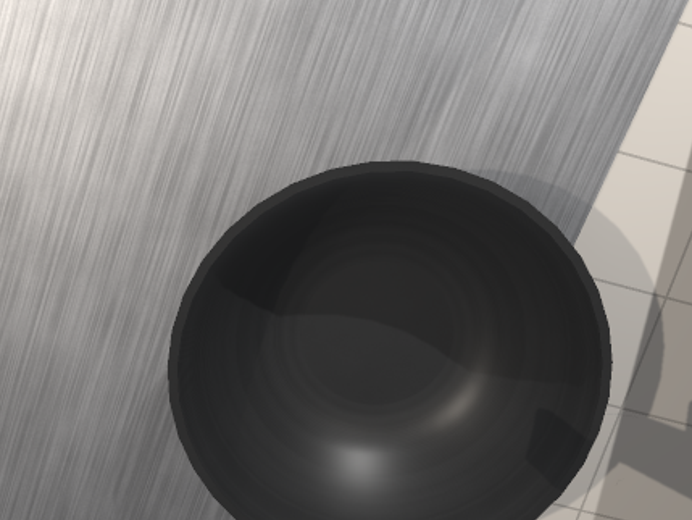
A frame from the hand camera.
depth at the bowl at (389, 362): 0.276m
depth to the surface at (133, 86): 0.251m
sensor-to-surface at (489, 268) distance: 0.259m
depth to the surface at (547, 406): 0.256m
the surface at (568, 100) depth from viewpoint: 0.259m
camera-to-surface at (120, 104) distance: 0.252m
